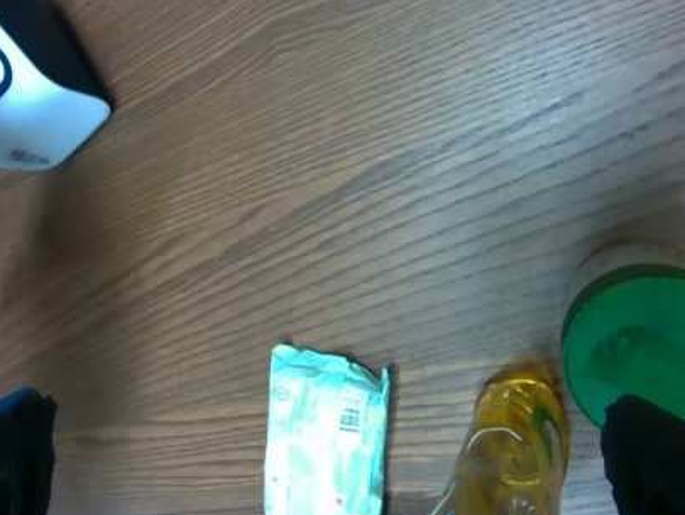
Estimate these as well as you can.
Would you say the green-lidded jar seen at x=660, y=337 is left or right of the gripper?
right
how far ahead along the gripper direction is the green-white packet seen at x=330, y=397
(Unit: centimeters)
~17.2 centimeters
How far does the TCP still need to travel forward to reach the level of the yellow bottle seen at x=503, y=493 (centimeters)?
~7.5 centimeters
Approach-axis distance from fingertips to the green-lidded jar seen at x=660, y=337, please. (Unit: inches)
~3.4 inches
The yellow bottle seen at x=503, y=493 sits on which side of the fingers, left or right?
right
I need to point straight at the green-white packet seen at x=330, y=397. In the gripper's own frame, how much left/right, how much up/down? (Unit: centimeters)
0.8 centimeters to the left / 15.2 centimeters down
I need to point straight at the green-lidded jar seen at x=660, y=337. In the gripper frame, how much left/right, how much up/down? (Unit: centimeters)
11.1 centimeters to the right / 4.6 centimeters down
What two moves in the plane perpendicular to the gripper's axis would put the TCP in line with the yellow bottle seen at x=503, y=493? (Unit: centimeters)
6.1 centimeters to the right / 11.1 centimeters down
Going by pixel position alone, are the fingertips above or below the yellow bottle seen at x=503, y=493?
above
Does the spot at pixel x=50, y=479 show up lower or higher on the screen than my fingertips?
lower
